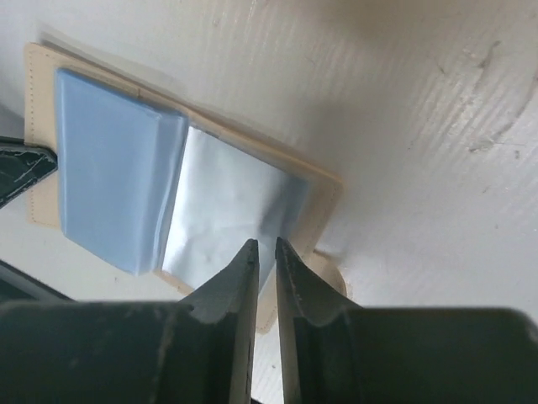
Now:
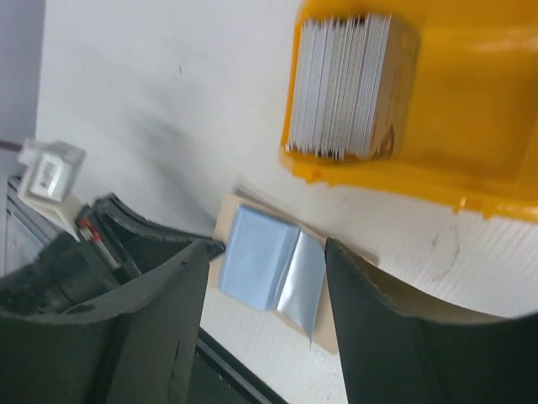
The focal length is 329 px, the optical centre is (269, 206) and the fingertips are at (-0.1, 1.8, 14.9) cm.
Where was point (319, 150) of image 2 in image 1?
out of view
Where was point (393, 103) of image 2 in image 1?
out of view
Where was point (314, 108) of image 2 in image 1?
out of view
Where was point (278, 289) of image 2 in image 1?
[159, 234]
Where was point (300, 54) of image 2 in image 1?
out of view
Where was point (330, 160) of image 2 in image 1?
out of view
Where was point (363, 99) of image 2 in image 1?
out of view
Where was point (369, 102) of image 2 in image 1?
out of view
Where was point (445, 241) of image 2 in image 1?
[512, 56]
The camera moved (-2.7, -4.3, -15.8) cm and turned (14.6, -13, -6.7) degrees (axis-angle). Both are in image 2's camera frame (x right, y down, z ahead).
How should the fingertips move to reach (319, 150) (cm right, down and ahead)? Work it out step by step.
Same point in image 1: out of view, so can't triangulate
Depth ~ 22.0 cm
Right of the camera = (x - centre x) * depth / focal length = (319 - 269) * 22.0 / 329 = 3.3 cm
Down from the camera = (y - centre y) * depth / focal length = (150 - 206) * 22.0 / 329 = -3.7 cm
Offset = (right, down, depth) - fingertips = (3.3, -3.7, 22.0) - (-0.1, 1.8, 14.9) = (3.4, -5.5, 7.1) cm
Between the fingers? no
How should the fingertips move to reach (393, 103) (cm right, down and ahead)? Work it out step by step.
Same point in image 1: out of view, so can't triangulate
Depth ~ 21.9 cm
Right of the camera = (x - centre x) * depth / focal length = (393 - 269) * 21.9 / 329 = 8.3 cm
Down from the camera = (y - centre y) * depth / focal length = (103 - 206) * 21.9 / 329 = -6.9 cm
Offset = (right, down, depth) - fingertips = (8.3, -6.9, 21.9) - (-0.1, 1.8, 14.9) = (8.4, -8.7, 7.0) cm
Between the fingers? no
